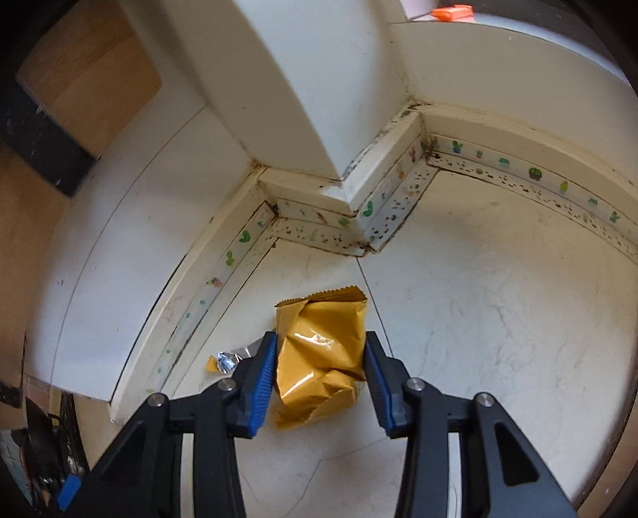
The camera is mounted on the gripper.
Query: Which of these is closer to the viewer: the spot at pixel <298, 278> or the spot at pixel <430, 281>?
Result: spot at pixel <430, 281>
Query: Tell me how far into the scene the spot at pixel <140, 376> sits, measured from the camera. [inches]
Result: 6.1
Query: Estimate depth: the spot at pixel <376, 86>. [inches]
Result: 4.6
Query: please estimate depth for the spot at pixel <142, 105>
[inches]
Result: 3.3
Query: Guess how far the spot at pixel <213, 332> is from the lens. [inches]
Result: 7.0
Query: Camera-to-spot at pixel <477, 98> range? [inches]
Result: 4.2
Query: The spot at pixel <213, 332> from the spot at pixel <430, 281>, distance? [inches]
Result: 6.4
